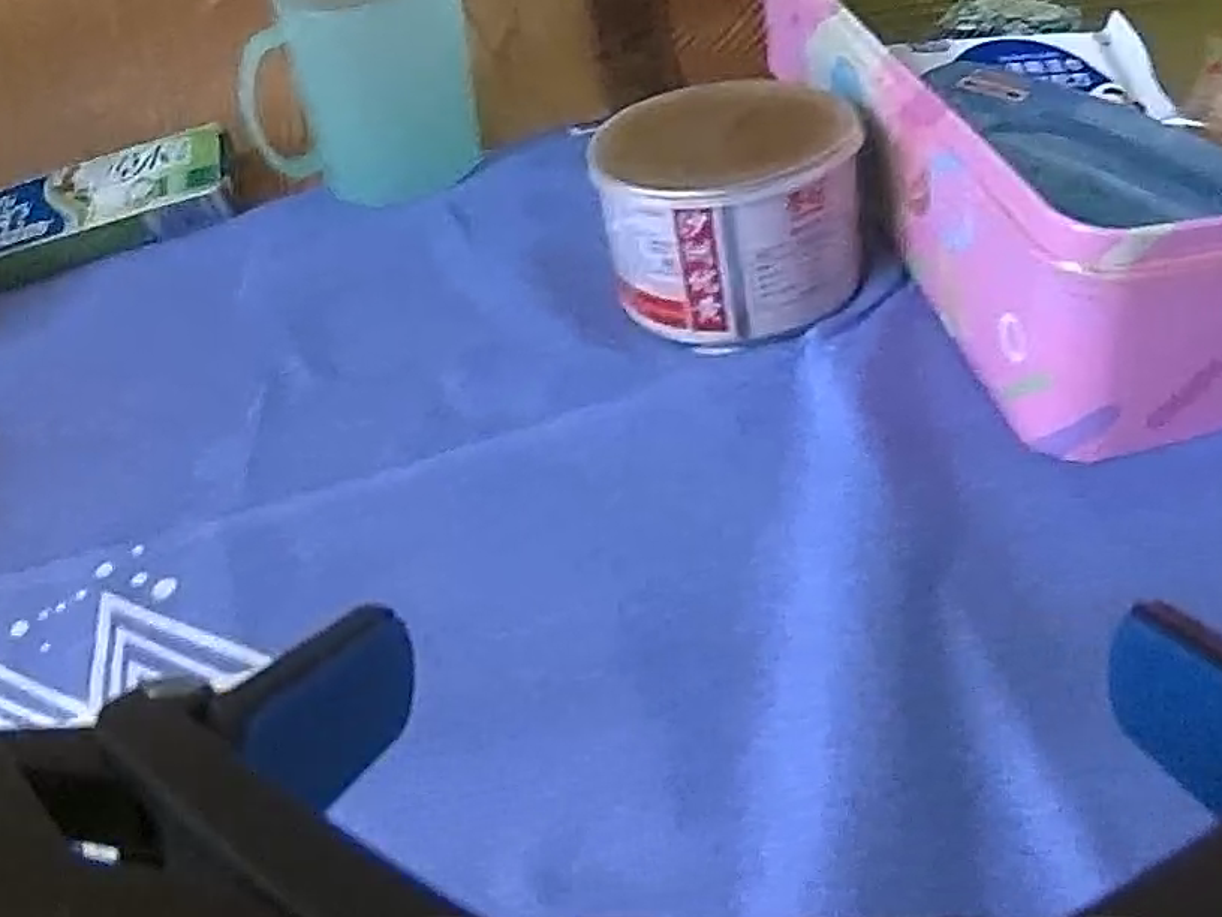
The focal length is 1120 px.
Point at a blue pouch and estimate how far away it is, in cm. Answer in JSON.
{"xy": [1093, 159], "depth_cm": 33.6}
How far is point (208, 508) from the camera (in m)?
0.302
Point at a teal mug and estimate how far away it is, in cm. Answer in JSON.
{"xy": [367, 66], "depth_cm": 42.1}
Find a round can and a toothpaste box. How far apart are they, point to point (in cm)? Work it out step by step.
Round can: pixel (728, 224), depth ≈ 32.1 cm
Toothpaste box: pixel (51, 216), depth ≈ 43.6 cm
Gap across the image ≈ 32.2 cm
Depth gap = 43.6 − 32.1 = 11.5 cm
Distance = √(gap across the image² + depth gap²) = √(32.2² + 11.5²) = 34.2 cm
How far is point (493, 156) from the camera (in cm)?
48.4
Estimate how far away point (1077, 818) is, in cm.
20.6
